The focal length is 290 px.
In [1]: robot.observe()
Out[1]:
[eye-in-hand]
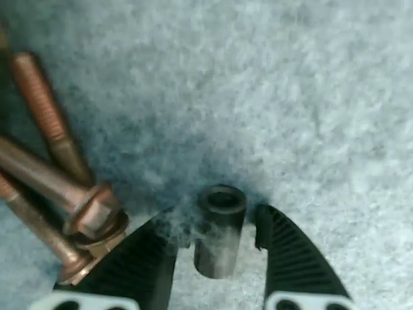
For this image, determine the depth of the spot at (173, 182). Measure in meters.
About 0.113 metres
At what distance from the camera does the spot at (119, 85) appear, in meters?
About 0.096 metres
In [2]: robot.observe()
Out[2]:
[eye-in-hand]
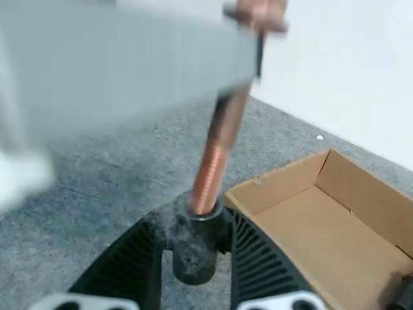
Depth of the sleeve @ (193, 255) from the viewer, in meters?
About 0.106 metres
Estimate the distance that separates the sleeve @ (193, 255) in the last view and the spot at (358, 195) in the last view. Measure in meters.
About 0.250 metres
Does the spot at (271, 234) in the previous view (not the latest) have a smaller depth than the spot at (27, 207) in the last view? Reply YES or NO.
YES
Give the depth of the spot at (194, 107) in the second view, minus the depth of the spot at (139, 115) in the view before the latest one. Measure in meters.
0.363 metres
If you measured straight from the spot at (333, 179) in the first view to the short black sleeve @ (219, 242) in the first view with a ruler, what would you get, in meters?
About 0.050 metres
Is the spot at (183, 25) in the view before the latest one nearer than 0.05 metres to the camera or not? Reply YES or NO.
NO
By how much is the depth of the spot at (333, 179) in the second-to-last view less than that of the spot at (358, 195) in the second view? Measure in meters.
0.188 metres
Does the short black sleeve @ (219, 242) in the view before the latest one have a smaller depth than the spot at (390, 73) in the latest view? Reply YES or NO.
YES
